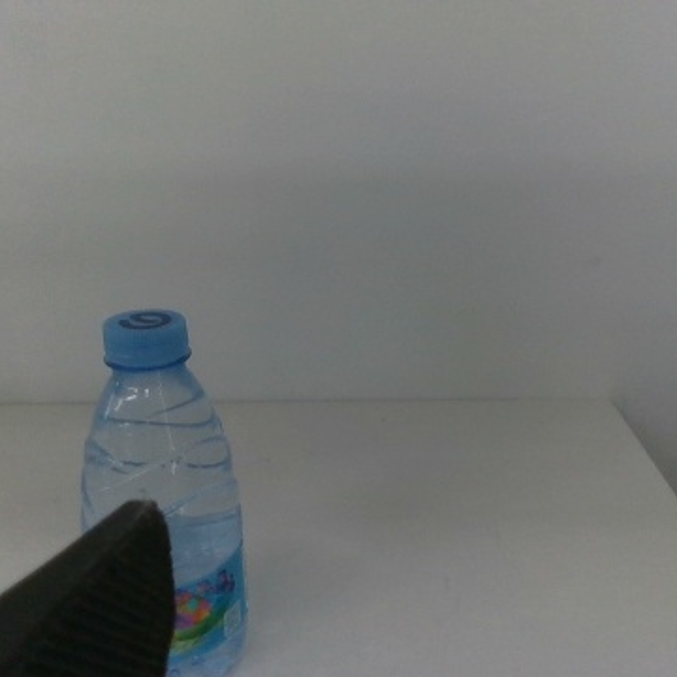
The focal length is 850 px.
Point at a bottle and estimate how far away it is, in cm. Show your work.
Position in the image: (158, 457)
Endpoints: (84, 499), (236, 489)
Size in pixels = √((236 - 84)² + (499 - 489)²) = 152 px
Physical size ≈ 5.8 cm
Depth = focal length × physical size / size in pixels = 850 × 5.8 / 152 = 32.4 cm
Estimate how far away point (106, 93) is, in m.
0.561
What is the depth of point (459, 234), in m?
0.607
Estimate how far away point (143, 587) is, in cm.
10.7
